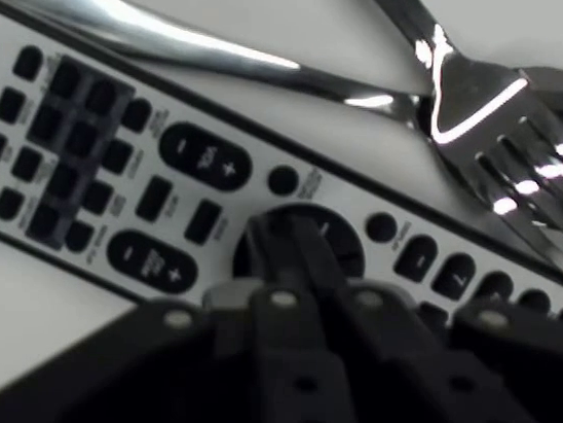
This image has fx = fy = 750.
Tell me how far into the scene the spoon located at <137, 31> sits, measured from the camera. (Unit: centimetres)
18.0 centimetres
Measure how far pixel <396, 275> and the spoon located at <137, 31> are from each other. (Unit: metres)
0.088 metres
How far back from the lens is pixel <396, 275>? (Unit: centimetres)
19.5 centimetres
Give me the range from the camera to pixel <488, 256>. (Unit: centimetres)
19.6 centimetres
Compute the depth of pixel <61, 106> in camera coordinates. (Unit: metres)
0.176 metres
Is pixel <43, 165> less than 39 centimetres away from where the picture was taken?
yes
